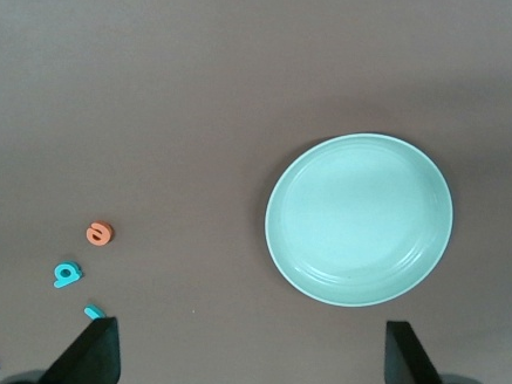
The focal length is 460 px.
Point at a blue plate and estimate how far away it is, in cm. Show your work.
Pixel: (360, 211)
Edge pixels: (266, 220), (451, 220)
Apparent size = 451 - 266 = 185 px
Actual size ≈ 19.6 cm
Distance from the camera = focal length · actual size / apparent size = 460 · 19.6 / 185 = 48.7 cm
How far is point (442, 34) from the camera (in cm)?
44.7
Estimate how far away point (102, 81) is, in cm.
44.9
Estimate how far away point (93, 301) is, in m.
0.52
